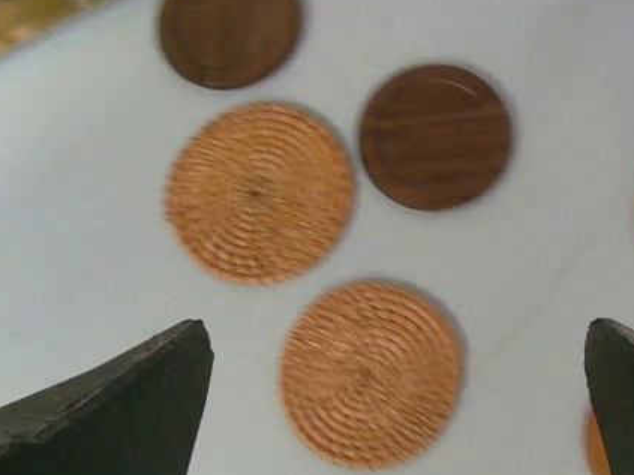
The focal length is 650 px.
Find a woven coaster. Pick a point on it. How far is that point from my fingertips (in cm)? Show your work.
Where the fingertips would meet: pixel (395, 333), depth: about 14.9 cm
Woven coaster: pixel (372, 373), depth: about 35.1 cm
Forward = object depth - fingertip depth = 35.1 - 14.9 = 20.2 cm
Right of the fingertips: about -1.3 cm
Down from the fingertips: about 4.5 cm
Total distance = sqrt(forward^2 + right^2 + down^2) = sqrt(20.2^2 + (-1.3)^2 + 4.5^2) = 20.7 cm
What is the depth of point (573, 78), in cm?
38.2
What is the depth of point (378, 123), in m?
0.38
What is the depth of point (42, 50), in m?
0.40
